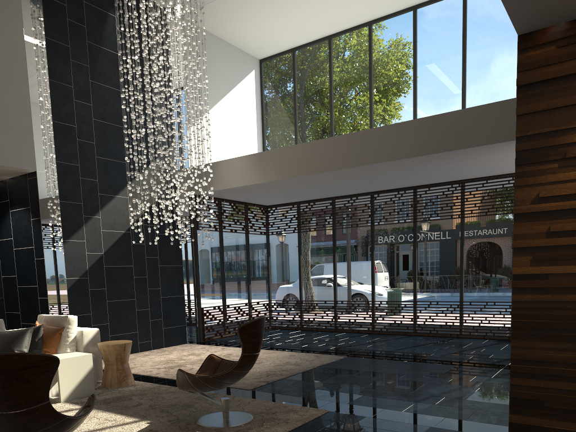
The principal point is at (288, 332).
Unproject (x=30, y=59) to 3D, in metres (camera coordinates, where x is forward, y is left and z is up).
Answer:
(6.62, 3.51, 3.73)

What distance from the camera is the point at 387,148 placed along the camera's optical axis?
6.87m

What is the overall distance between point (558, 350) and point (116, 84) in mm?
7546

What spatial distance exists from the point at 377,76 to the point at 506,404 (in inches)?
286

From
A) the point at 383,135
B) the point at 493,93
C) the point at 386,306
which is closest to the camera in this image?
the point at 383,135

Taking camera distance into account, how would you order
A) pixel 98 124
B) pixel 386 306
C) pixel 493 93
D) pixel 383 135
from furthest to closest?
pixel 386 306 > pixel 493 93 > pixel 98 124 > pixel 383 135

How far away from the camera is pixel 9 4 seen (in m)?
6.36

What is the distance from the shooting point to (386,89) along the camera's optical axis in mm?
9136

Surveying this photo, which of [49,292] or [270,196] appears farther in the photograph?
[270,196]

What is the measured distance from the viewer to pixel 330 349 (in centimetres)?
802

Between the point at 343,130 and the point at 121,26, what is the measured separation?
442 cm

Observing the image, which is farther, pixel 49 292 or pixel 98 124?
pixel 98 124

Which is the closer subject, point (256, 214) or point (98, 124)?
point (98, 124)

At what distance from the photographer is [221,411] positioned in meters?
4.54

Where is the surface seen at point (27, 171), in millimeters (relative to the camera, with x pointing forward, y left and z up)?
(6752, 3630, 2245)

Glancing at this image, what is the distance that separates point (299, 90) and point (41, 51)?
5166mm

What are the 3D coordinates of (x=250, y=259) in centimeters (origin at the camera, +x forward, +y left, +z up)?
(1064, 83, 161)

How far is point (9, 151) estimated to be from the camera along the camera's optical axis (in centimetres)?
644

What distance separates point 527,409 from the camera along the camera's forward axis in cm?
348

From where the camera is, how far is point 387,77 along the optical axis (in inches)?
358

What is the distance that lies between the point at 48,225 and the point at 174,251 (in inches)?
93.2

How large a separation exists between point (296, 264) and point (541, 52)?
7.69 metres

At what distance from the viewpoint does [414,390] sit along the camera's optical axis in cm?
515
